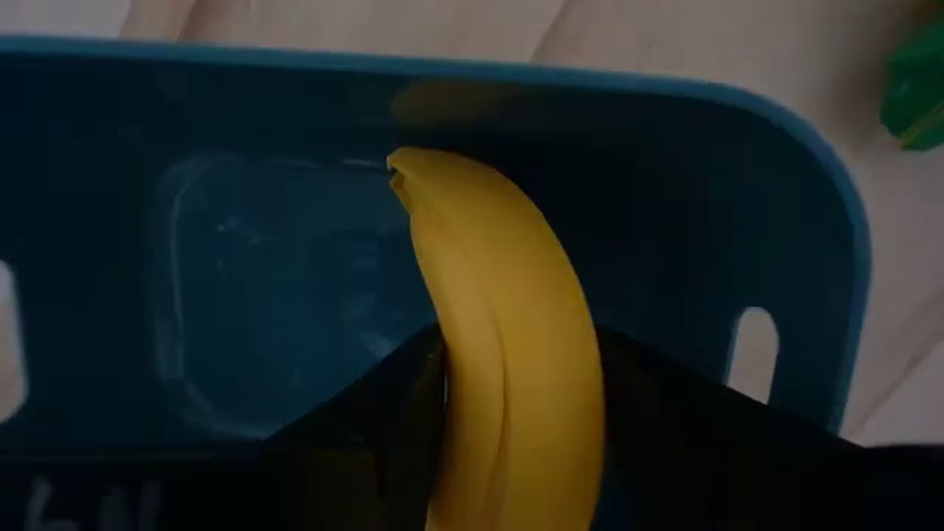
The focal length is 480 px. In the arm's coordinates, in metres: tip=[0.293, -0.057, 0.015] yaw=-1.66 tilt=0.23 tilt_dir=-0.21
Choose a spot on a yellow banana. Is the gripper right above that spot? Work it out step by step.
Yellow banana: pixel (502, 339)
Going straight down, the gripper lands at: (519, 353)
Error right in the image ≈ -0.006 m
Error up in the image ≈ 0.010 m
Image right, in the arm's axes = (cos(yaw), sin(yaw)) = (cos(-1.66), sin(-1.66)) = (-0.089, -0.996)
Image up, in the arm's axes = (-sin(yaw), cos(yaw)) = (0.996, -0.089)
Move = error right * image right + error up * image up = -0.006 * (-0.089, -0.996) + 0.010 * (0.996, -0.089) = (0.010, 0.005) m
Target = tip + move = (0.293, -0.057) + (0.010, 0.005) = (0.303, -0.052) m
Length of the move = sqrt(0.010^2 + 0.005^2) = 0.011 m
Lined up (within 0.02 m)? 0.011 < 0.02, so yes
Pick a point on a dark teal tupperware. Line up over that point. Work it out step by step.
Dark teal tupperware: pixel (797, 221)
Going straight down, the gripper lands at: (519, 353)
Error right in the image ≈ 0.040 m
Error up in the image ≈ 0.031 m
Image right, in the arm's axes = (cos(yaw), sin(yaw)) = (cos(-1.66), sin(-1.66)) = (-0.089, -0.996)
Image up, in the arm's axes = (-sin(yaw), cos(yaw)) = (0.996, -0.089)
Move = error right * image right + error up * image up = 0.040 * (-0.089, -0.996) + 0.031 * (0.996, -0.089) = (0.027, -0.043) m
Target = tip + move = (0.293, -0.057) + (0.027, -0.043) = (0.320, -0.100) m
Length of the move = sqrt(0.027^2 + (-0.043)^2) = 0.051 m
Already lined up (within 0.02 m)? 0.051 >= 0.02, so no
